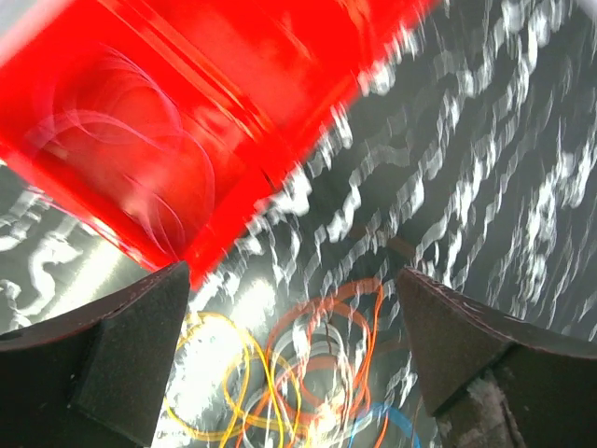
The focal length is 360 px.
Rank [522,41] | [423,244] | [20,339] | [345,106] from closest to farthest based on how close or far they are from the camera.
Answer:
[20,339] → [345,106] → [423,244] → [522,41]

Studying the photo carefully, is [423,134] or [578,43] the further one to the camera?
[578,43]

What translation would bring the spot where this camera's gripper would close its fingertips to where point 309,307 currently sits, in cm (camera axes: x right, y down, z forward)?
(1.1, 5.6, 19.5)

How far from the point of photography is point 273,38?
1.086 feet

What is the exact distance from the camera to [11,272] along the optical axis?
275 millimetres

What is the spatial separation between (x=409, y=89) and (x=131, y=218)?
0.979ft

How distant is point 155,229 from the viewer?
302mm

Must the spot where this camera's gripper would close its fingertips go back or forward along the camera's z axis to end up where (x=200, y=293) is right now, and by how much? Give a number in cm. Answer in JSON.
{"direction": "forward", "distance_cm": 16.6}

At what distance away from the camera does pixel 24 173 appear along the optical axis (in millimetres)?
212

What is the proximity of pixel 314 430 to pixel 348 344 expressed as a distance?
3.42 inches

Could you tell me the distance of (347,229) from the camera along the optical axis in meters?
0.355

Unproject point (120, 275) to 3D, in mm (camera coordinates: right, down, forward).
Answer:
(-147, 40, 297)

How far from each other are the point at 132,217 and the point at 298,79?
19.3 cm

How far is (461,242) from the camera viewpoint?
39.4cm

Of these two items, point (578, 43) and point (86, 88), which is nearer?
point (86, 88)

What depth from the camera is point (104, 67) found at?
0.928ft

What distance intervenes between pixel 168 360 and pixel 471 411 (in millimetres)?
92

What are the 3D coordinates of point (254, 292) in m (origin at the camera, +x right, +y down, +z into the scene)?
(-0.041, 0.059, 0.329)

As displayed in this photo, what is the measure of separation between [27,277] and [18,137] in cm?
11.1

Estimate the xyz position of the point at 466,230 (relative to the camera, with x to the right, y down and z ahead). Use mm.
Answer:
(183, 3, 397)

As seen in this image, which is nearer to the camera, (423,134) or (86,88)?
(86,88)

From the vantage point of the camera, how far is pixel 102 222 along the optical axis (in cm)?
22.3

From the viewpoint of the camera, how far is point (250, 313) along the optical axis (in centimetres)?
32.8

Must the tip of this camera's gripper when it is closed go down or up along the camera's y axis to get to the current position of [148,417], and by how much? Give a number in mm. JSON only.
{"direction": "down", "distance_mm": 37}

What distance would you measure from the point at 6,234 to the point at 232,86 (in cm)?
20.7

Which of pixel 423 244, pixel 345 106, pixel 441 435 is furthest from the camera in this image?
pixel 423 244

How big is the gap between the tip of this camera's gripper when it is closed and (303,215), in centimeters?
19.6
